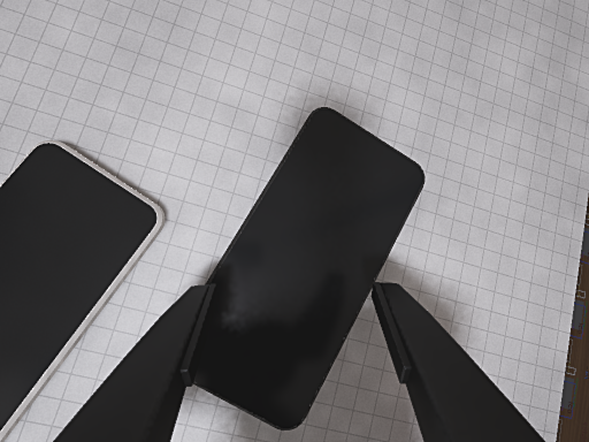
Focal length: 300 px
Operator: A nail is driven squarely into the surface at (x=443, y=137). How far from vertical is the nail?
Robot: 0 deg
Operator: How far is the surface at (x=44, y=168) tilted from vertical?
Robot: 90 deg
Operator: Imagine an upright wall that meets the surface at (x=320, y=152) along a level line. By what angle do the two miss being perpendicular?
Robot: 0 deg
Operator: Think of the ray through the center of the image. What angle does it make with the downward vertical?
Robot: 11 deg
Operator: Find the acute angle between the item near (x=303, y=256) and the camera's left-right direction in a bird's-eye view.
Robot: 60 deg
